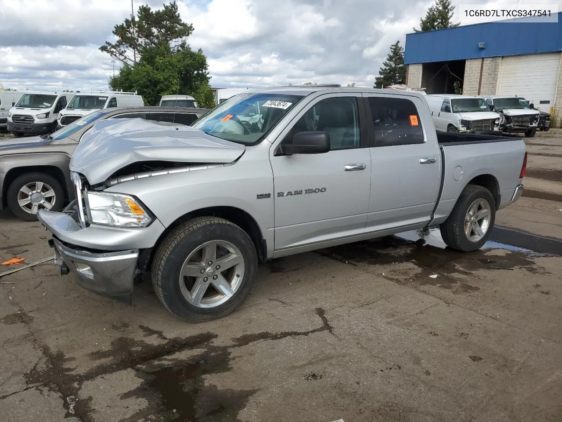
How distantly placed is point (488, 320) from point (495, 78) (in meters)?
31.6

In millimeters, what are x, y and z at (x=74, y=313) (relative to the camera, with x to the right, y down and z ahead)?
(-1739, 863, 4000)

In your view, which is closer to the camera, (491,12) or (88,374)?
(88,374)

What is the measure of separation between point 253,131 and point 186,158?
853 mm

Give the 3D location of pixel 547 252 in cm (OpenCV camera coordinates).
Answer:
(332, 52, 591)

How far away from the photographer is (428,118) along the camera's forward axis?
17.0 ft

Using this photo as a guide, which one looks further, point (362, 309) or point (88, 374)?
point (362, 309)

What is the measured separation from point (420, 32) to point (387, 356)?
1422 inches

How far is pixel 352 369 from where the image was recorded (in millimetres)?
3232

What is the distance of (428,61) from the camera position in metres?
35.4

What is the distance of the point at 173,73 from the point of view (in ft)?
118

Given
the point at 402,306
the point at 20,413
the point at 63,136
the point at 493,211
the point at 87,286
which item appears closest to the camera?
the point at 20,413

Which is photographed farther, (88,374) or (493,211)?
(493,211)

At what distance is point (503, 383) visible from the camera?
3.11 metres

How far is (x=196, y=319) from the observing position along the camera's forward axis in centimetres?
379

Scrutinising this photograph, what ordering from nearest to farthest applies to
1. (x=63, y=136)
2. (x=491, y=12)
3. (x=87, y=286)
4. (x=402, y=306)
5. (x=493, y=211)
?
(x=87, y=286) < (x=402, y=306) < (x=493, y=211) < (x=63, y=136) < (x=491, y=12)

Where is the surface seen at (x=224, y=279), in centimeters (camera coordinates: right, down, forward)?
(-47, 56, 390)

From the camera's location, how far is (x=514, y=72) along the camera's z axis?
3041 centimetres

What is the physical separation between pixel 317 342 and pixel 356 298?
95 cm

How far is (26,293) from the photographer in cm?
439

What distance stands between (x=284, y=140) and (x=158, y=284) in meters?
1.57

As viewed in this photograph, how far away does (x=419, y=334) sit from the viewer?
147 inches

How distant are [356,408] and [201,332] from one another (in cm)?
142
